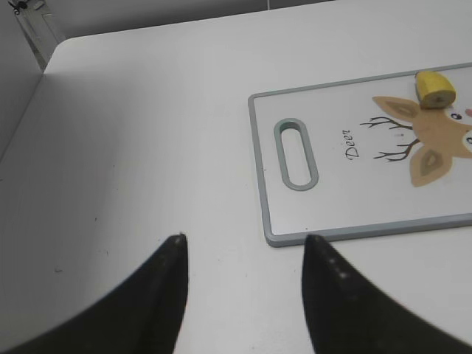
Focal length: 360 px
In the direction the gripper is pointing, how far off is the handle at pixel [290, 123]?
Around 34.3 centimetres to go.
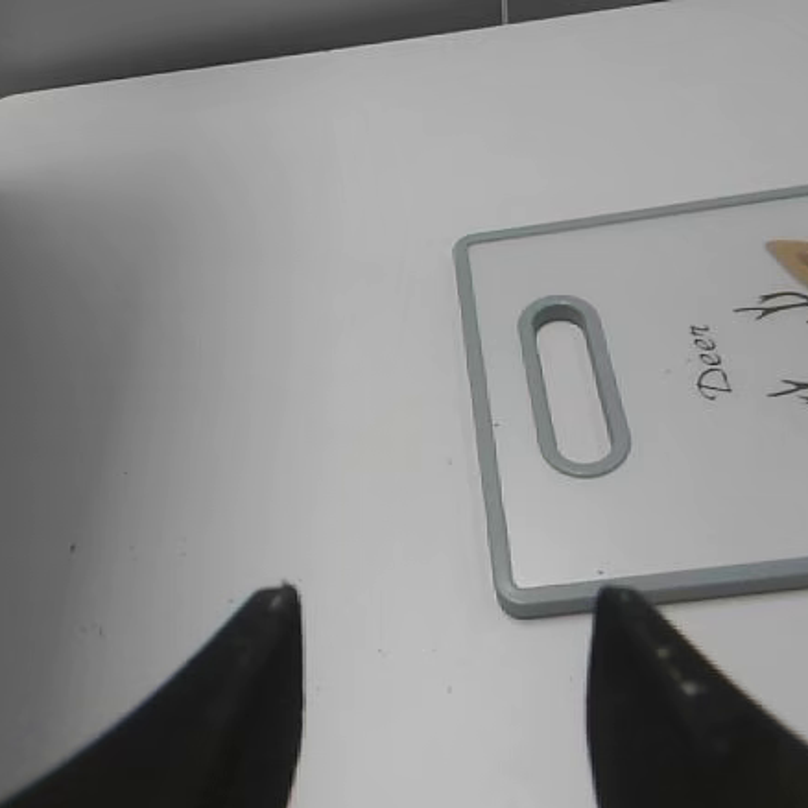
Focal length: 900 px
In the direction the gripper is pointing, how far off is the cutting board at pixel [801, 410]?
Around 27.2 centimetres to go.
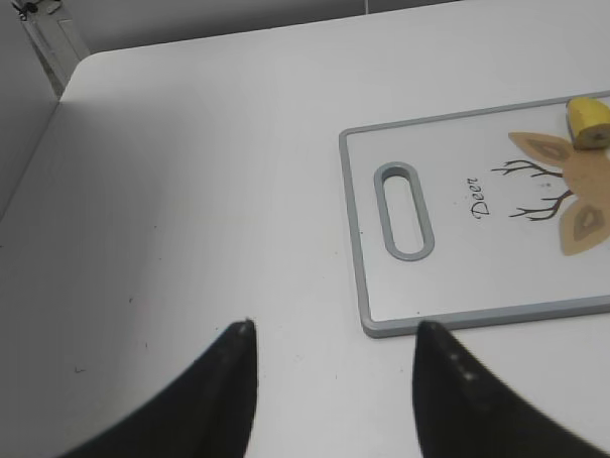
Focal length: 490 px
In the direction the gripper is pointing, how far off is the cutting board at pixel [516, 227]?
Around 27.2 centimetres to go.
